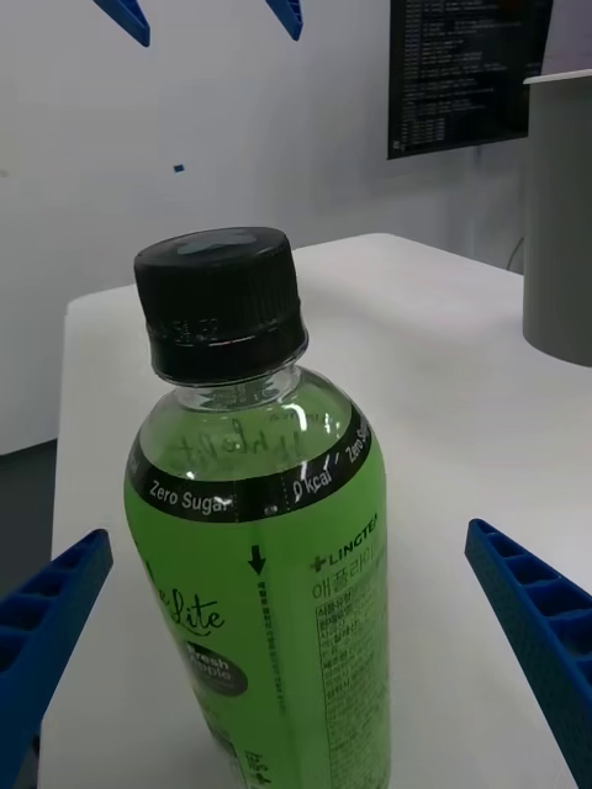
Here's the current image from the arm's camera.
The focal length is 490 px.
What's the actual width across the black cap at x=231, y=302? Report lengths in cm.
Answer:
2.9
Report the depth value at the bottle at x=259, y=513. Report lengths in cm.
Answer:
9.2
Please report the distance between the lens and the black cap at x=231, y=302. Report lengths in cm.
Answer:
8.4
